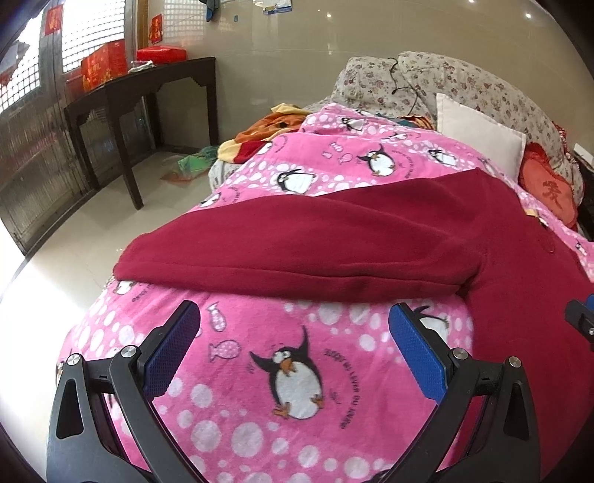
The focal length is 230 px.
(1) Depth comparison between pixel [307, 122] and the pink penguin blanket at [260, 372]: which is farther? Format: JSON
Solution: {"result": "pixel [307, 122]"}
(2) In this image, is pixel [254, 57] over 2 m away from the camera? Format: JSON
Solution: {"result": false}
